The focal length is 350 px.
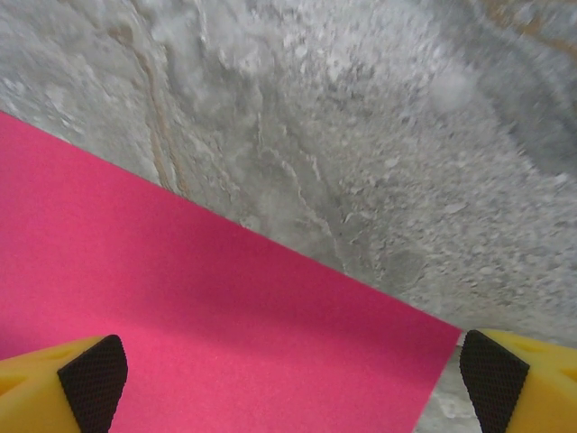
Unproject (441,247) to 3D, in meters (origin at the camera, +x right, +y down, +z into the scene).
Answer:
(0.046, 0.009, 0.105)

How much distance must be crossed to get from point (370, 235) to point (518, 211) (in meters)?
0.043

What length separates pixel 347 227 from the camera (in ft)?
0.363

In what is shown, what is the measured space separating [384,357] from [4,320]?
5.59 inches

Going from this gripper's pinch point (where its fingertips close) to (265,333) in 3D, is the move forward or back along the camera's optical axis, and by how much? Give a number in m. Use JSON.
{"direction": "forward", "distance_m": 0.022}

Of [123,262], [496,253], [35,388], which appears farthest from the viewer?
[123,262]

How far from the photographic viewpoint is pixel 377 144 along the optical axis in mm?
109

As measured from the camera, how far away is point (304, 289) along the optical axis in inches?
4.46

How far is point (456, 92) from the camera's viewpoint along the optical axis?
10.4cm

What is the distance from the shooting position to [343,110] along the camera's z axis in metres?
0.111

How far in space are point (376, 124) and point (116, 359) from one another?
0.099 metres

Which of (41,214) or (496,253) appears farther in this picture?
(41,214)

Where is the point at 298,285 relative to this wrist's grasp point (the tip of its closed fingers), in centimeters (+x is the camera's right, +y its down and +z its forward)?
(0.2, -1.3, 2.0)

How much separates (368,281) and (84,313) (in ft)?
0.337

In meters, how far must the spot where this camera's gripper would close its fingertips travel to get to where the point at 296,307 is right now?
0.021

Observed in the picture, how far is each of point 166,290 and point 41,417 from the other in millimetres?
58

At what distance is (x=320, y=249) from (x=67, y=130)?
10.3 cm

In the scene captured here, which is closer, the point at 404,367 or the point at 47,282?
the point at 404,367

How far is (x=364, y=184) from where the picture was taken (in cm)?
10.9

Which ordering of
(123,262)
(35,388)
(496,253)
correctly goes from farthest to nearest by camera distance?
(123,262)
(496,253)
(35,388)

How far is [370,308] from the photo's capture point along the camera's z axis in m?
0.109

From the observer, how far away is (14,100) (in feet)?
0.437

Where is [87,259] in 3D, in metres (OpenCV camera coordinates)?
(-0.074, 0.016, 0.128)

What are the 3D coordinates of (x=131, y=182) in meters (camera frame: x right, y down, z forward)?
(-0.056, -0.012, 0.124)

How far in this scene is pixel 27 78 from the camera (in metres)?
0.132

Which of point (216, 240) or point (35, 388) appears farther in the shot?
point (216, 240)

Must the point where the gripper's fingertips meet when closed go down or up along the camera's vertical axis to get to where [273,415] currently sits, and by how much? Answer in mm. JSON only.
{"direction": "down", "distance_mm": 30}
